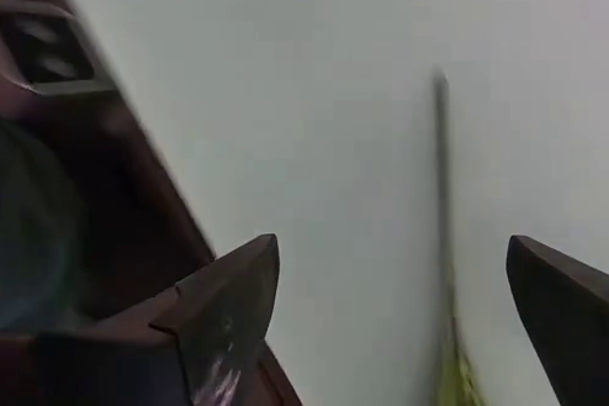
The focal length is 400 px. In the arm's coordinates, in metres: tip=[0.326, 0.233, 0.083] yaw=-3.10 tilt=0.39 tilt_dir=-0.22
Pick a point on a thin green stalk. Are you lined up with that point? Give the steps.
Thin green stalk: at (441, 210)
Where the gripper would land: (445, 187)
Gap right in the picture ≈ -0.001 m
Gap up in the picture ≈ -0.011 m
Picture right, in the arm's axes = (cos(yaw), sin(yaw)) = (cos(-3.10), sin(-3.10)) = (-0.999, -0.042)
Picture up, in the arm's axes = (-sin(yaw), cos(yaw)) = (0.042, -0.999)
Move = gap right × picture right + gap up × picture up = -0.001 × (-0.999, -0.042) + (-0.011) × (0.042, -0.999) = (0.001, 0.011) m
New position = tip + move = (0.326, 0.233) + (0.001, 0.011) = (0.327, 0.244) m
Length of the move = √(0.001² + 0.011²) = 0.011 m
Lined up (within 0.02 m)? 0.011 < 0.02, so yes
